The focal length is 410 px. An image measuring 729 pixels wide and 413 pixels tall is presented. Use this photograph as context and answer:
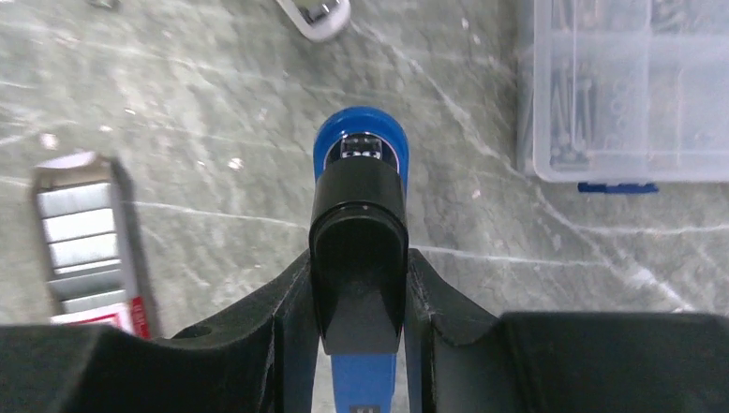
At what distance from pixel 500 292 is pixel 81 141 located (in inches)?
9.38

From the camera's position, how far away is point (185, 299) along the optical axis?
22.0cm

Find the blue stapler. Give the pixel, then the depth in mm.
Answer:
(360, 210), 106 mm

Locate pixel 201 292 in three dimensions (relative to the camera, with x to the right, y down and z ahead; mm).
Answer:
(-87, 46, 220)

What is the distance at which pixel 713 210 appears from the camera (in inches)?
9.02

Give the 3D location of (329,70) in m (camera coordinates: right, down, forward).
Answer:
(-0.019, -0.073, 0.218)

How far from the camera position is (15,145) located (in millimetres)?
214

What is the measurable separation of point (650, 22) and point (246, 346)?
0.221 m

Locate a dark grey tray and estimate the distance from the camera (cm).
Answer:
(87, 285), 20.6 cm

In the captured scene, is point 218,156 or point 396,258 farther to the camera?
point 218,156

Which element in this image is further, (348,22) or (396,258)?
(348,22)

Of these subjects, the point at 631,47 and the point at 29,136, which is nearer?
the point at 631,47

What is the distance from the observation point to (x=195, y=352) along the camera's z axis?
4.8cm

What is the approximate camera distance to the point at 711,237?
0.753ft

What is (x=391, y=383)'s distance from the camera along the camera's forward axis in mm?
168

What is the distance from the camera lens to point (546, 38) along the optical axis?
184 mm

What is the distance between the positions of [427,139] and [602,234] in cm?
11.5

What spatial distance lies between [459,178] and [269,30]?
12.9 centimetres

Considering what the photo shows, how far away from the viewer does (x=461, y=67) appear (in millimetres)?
221
